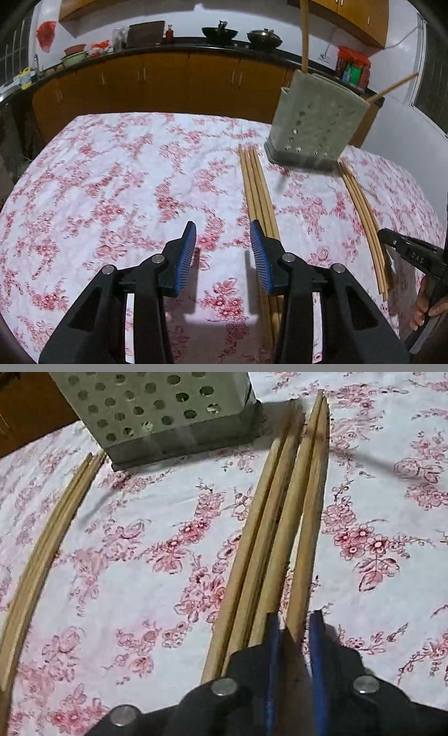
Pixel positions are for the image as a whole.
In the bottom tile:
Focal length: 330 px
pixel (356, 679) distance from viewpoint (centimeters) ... 7.5
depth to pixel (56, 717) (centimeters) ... 15.0
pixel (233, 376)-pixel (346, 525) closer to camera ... pixel (346, 525)
